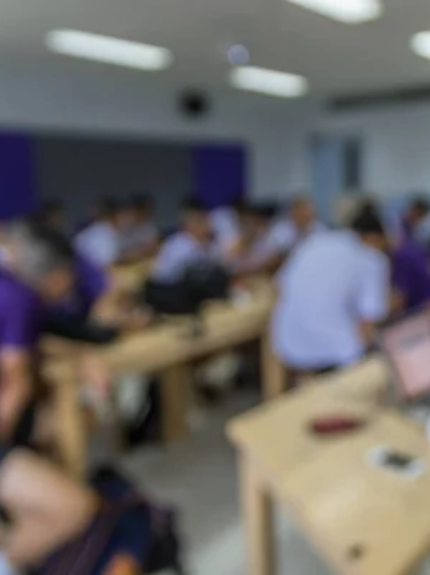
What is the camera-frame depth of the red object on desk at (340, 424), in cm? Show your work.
Edges: (309, 427), (364, 421)
True size across the line of sight ≈ 15.5 cm
Apparent size = √((364 - 309)² + (427 - 421)²) = 55 px
Focal length ≈ 620 px
Distance from the camera = focal length × true size / apparent size = 620 × 15.5 / 55 = 174.7 cm
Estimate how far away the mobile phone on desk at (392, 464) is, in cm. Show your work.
Edges: (370, 451), (422, 471)
True size across the line of sight ≈ 14.2 cm
Apparent size = √((422 - 370)² + (471 - 451)²) = 56 px
Distance from the camera = focal length × true size / apparent size = 620 × 14.2 / 56 = 157.2 cm
